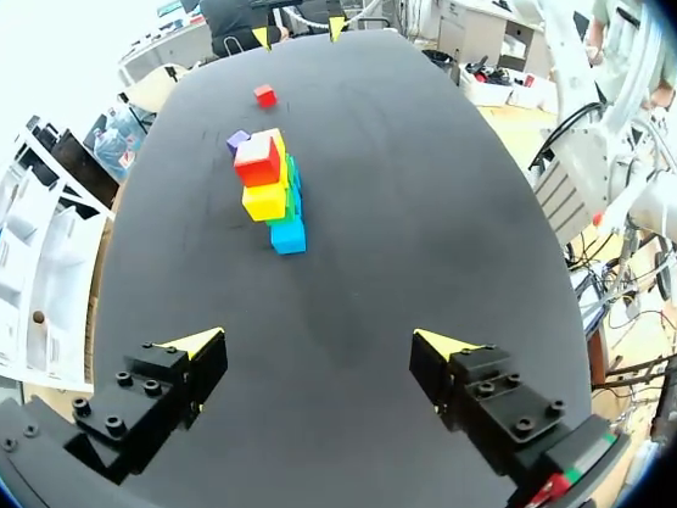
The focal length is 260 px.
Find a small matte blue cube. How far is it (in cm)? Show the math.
Pixel: (287, 236)
Opposite edges: (270, 239), (304, 234)
Size in pixels = √((304 − 270)² + (239 − 234)²) = 34 px
True size ≈ 3.5 cm
Distance = focal length × true size / size in pixels = 260 × 3.5 / 34 = 26.8 cm
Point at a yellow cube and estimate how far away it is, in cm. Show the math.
Pixel: (263, 202)
Opposite edges: (244, 205), (285, 199)
Size in pixels = √((285 − 244)² + (205 − 199)²) = 41 px
True size ≈ 3.5 cm
Distance = focal length × true size / size in pixels = 260 × 3.5 / 41 = 22.2 cm
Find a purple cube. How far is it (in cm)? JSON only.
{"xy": [230, 141], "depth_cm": 34.2}
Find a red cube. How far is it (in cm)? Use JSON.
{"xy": [258, 160], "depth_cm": 18.8}
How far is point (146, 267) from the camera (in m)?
0.301
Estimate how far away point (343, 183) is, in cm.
31.4
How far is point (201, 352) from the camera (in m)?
0.077
